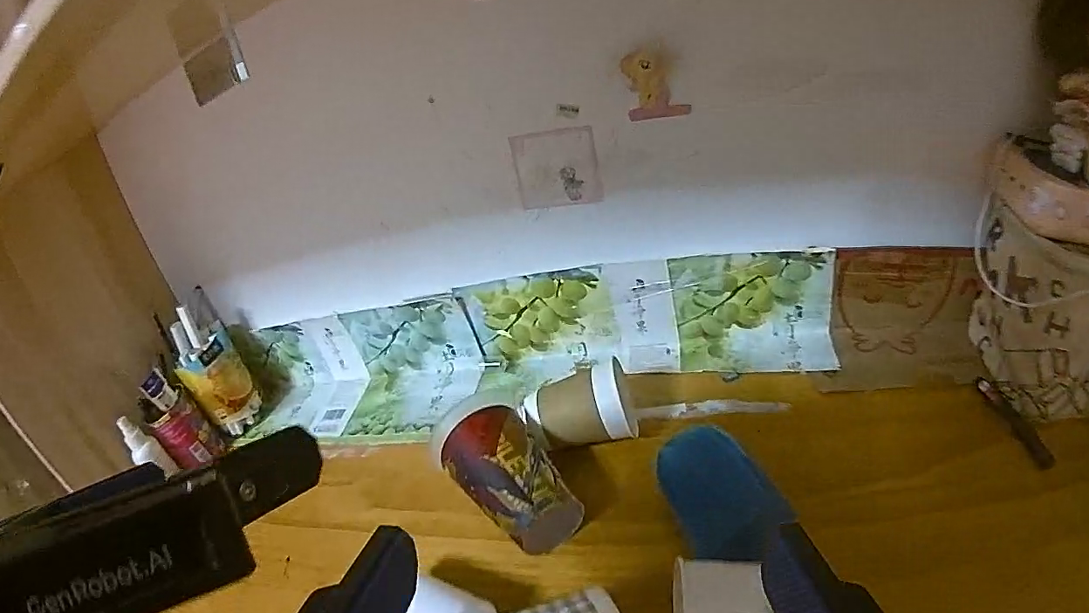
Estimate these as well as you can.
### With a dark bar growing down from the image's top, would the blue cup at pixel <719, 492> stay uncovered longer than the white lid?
yes

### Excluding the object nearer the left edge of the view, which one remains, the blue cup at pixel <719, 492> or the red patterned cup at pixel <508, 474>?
the blue cup

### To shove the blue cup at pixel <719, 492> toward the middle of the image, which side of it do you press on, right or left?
right

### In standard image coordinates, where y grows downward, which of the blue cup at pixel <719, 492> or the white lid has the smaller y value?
the white lid

